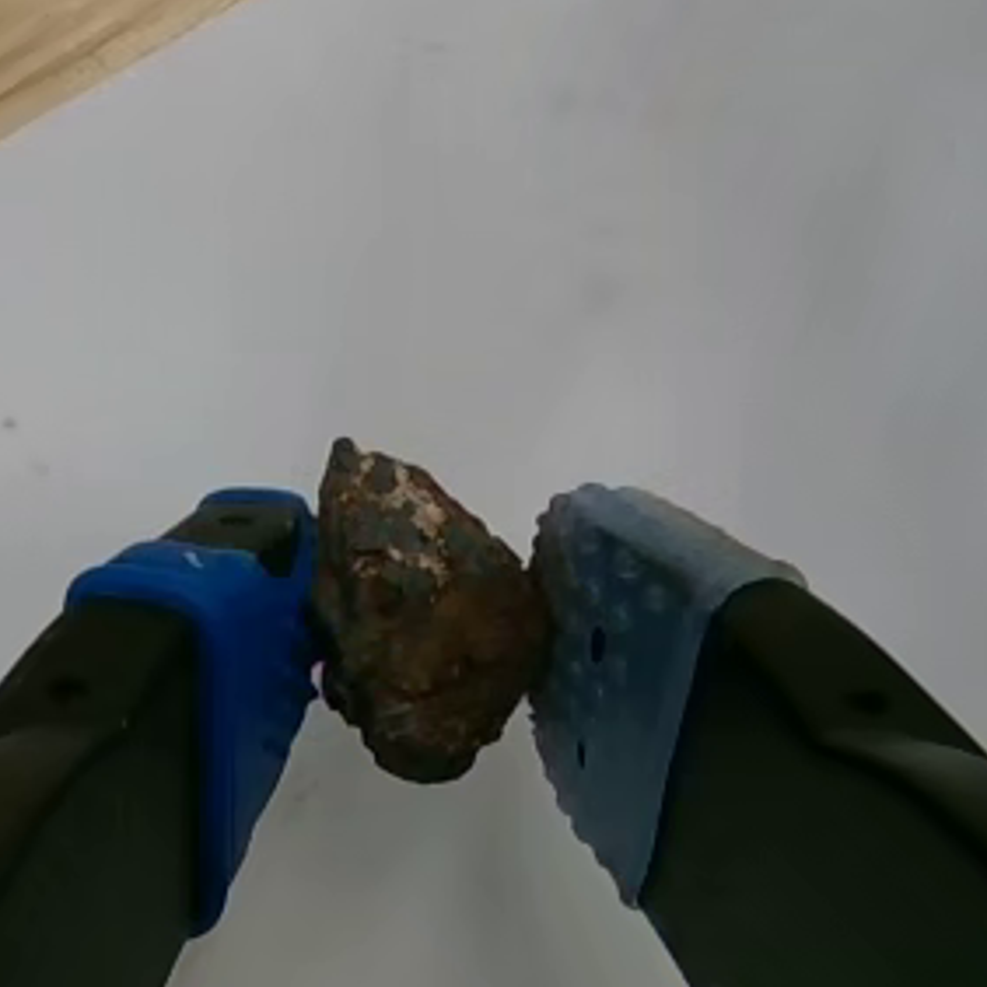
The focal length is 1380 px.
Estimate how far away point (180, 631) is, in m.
0.109
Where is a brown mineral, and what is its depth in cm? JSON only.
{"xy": [425, 607], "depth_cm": 12.7}
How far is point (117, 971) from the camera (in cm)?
10.2
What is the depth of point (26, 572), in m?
0.142
